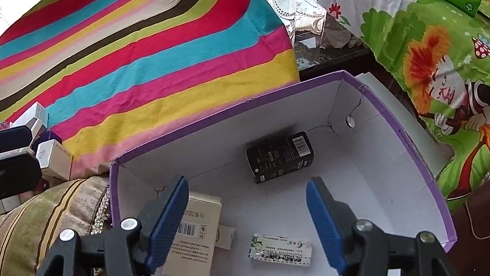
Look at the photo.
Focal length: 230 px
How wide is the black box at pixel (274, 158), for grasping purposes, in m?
The width across the black box at pixel (274, 158) works out to 0.048 m.
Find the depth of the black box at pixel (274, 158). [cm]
The camera is separated from the black box at pixel (274, 158) by 28.8 cm.
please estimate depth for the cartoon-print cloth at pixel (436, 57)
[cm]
The cartoon-print cloth at pixel (436, 57) has a depth from the camera of 22.1 cm.
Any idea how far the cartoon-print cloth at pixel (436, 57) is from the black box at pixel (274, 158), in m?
The distance separating the cartoon-print cloth at pixel (436, 57) and the black box at pixel (274, 158) is roughly 0.261 m.
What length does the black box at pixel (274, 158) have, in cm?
The estimated length of the black box at pixel (274, 158) is 8.3 cm.
